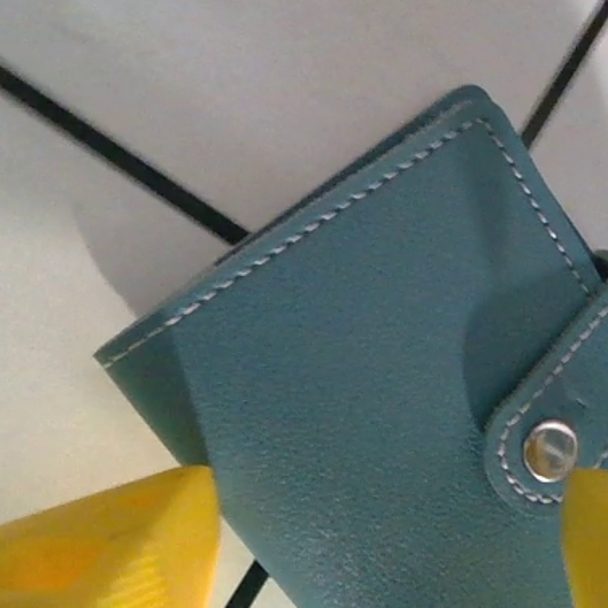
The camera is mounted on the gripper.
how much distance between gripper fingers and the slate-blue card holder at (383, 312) 28 millimeters
